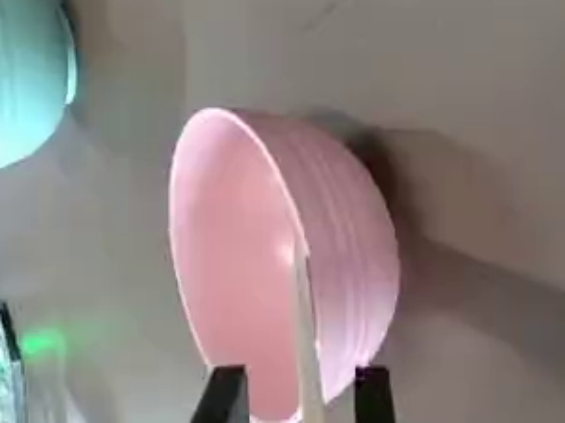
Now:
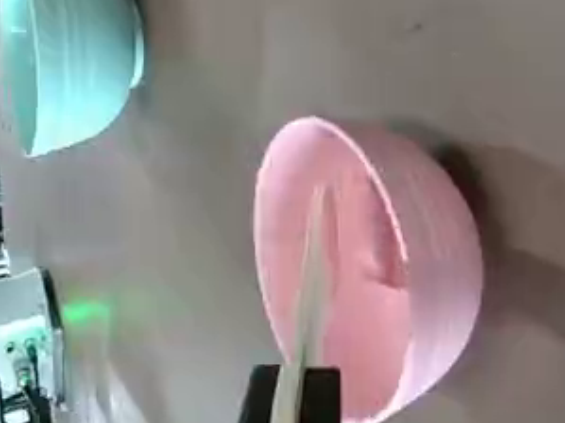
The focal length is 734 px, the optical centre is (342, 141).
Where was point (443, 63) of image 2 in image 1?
[351, 47]
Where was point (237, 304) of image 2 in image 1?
[178, 320]
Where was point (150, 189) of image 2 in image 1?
[91, 208]
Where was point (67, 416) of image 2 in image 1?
out of view
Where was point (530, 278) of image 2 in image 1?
[448, 265]
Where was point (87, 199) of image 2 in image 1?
[35, 224]
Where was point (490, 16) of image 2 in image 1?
out of view
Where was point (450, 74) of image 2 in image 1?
[359, 58]
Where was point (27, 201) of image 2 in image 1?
out of view
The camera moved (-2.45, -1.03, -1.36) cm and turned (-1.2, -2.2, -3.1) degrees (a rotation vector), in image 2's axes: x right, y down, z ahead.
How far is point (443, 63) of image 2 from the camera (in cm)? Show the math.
Match in image 1: (351, 47)
Lens distortion: small
With the camera's turn undone = (351, 47) rotated by (1.2, 2.2, 3.1) degrees = (385, 33)
Parallax in x = 385 - 443 = -58 px
Pixels from centre = 385 - 342 = 43 px
Depth = (focal length · move right - pixels from centre · move ahead) / parallax = (734 · (-2.45) - 43 · (-1.36)) / (-58) = (-1798.3 - (-58.48)) / (-58) = -1739.82 / (-58) = 30.0 cm
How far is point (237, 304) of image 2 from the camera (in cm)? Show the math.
Match in image 1: (178, 320)
Lens distortion: small
With the camera's turn undone = (178, 320) rotated by (1.2, 2.2, 3.1) degrees = (199, 294)
Parallax in x = 199 - 237 = -38 px
Pixels from centre = 199 - 342 = -143 px
Depth = (focal length · move right - pixels from centre · move ahead) / parallax = (734 · (-2.45) - (-143) · (-1.36)) / (-38) = (-1798.3 - 194.48) / (-38) = -1992.78 / (-38) = 52.4 cm
